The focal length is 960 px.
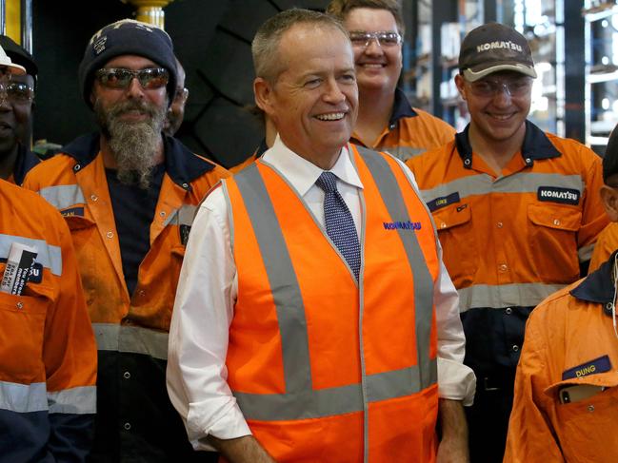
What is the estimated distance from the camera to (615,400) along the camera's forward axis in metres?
2.12

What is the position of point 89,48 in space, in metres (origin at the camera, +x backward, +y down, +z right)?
(-2.98, -0.57, -0.68)

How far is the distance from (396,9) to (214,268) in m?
1.67

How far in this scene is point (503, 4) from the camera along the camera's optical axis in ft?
34.2

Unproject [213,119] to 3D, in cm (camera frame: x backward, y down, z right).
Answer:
(-520, -61, -51)

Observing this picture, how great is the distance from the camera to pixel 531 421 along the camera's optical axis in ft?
7.29

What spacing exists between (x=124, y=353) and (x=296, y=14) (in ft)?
3.65

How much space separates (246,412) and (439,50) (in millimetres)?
12168

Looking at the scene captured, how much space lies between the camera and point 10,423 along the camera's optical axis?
224cm

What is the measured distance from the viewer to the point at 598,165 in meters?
2.98

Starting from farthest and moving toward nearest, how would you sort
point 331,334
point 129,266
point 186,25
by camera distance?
point 186,25, point 129,266, point 331,334

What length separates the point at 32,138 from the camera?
4984 millimetres

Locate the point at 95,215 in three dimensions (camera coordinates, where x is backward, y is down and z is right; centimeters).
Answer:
(-280, -5, -62)

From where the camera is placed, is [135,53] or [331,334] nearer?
[331,334]

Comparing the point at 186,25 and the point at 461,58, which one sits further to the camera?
the point at 186,25

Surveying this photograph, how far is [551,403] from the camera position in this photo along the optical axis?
2.21 m

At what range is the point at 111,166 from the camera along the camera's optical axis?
2967 mm

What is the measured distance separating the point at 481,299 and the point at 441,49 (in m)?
11.3

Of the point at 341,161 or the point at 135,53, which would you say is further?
the point at 135,53

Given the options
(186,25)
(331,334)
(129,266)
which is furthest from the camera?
(186,25)

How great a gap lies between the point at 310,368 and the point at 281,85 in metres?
0.68

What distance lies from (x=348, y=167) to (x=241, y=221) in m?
0.33

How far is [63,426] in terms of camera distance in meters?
2.41
